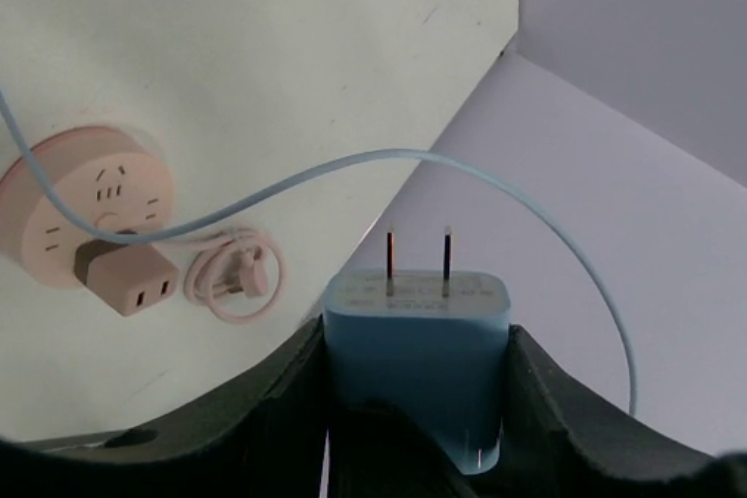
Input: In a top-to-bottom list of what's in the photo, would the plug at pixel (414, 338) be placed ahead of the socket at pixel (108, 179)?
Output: no
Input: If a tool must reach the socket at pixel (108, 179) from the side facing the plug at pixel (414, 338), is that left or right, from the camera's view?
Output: right
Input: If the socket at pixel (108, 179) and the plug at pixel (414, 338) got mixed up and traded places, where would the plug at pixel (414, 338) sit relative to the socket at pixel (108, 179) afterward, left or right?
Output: left
